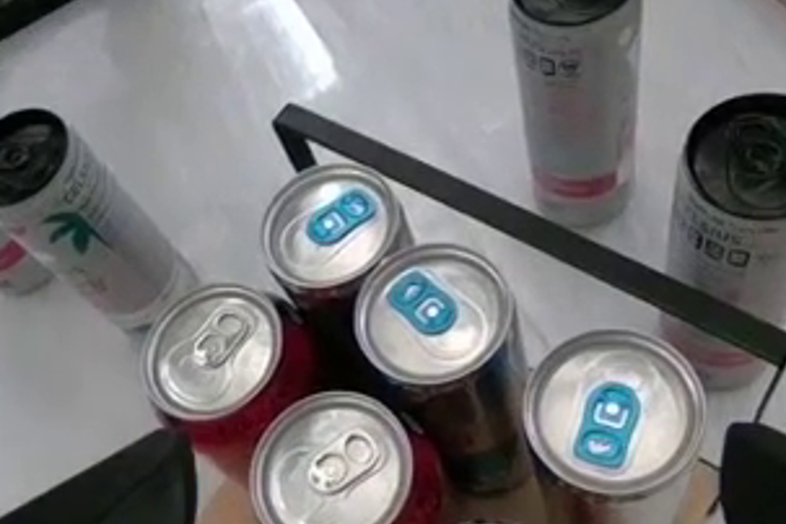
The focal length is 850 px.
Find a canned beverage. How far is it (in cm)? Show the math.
Position in the image: (616, 393)
Opposite edges: (533, 451), (696, 451)
Apparent size = 696 - 533 = 163 px
Real size ≈ 4.6 cm
Distance = focal length · real size / apparent size = 850 · 4.6 / 163 = 24.0 cm
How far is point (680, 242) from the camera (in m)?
0.331
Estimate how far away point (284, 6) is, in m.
0.621
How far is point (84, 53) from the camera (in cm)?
65.2
